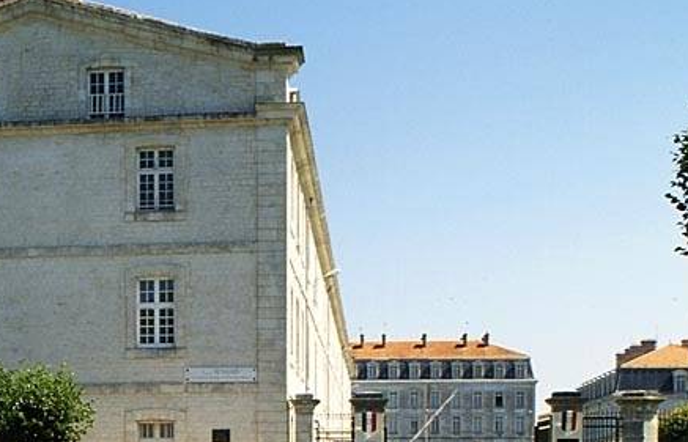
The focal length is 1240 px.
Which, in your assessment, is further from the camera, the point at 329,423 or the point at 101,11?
the point at 329,423

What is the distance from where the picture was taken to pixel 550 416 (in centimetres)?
3055

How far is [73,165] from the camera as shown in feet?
100

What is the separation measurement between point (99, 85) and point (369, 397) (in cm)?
1028

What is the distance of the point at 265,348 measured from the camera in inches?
1175

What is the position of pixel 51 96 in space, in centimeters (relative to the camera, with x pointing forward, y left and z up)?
(3082, 735, 313)

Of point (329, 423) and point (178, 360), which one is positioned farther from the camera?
point (329, 423)

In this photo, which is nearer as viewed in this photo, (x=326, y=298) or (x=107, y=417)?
(x=107, y=417)

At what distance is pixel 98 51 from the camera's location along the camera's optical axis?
30.7 m

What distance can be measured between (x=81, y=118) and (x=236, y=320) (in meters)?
6.38

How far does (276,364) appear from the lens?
29766mm

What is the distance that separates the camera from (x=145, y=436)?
30046 mm

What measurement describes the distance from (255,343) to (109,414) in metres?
4.04

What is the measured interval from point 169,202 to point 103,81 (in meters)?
3.50

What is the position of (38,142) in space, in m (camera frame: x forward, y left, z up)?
(30.78, 7.67, 1.99)

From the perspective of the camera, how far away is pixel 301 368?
35555 mm

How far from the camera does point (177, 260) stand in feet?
99.1

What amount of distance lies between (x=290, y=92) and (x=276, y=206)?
13.4 ft

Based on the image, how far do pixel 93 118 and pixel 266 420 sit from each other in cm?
862

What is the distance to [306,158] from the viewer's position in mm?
36799

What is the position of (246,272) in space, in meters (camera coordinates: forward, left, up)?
(30.06, 2.38, -1.26)
